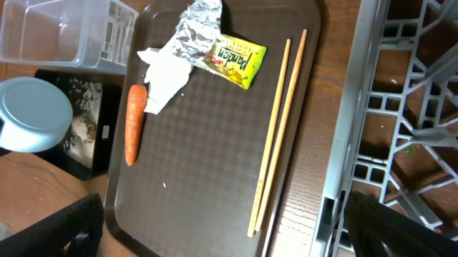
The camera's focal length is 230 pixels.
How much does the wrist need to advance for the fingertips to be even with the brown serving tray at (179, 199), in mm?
195
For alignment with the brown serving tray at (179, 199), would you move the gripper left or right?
left
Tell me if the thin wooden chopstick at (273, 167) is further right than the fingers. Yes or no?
Yes.
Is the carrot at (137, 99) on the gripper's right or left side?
left
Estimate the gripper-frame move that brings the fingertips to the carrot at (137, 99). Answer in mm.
left 143, down 41 and forward 279
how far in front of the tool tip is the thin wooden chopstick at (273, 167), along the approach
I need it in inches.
6.1
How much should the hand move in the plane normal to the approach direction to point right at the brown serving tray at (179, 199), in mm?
left 72 and down 169
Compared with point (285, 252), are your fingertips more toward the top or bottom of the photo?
Top.
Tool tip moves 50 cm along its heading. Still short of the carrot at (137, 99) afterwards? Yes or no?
No.
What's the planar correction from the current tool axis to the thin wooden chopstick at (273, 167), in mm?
right 52 and down 83
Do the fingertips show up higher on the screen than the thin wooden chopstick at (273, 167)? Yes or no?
No.
